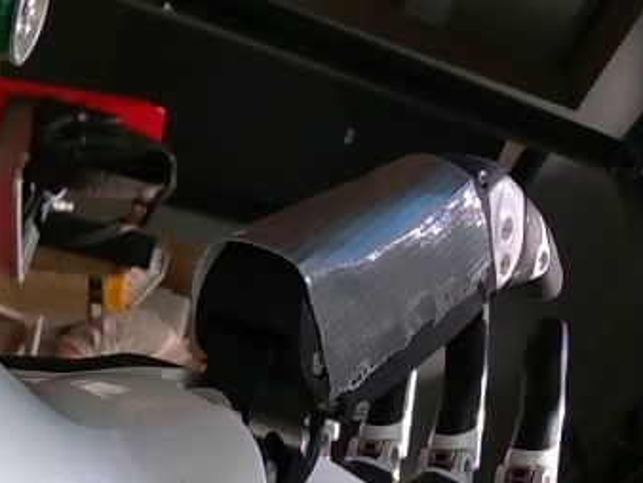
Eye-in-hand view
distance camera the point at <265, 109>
About 347.1 cm from the camera.
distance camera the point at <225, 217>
About 385.7 cm from the camera.
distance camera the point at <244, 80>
About 338.6 cm from the camera.
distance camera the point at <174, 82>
About 339.1 cm from the camera.
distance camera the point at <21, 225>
About 196.7 cm from the camera.
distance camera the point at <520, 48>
About 319.0 cm from the camera.
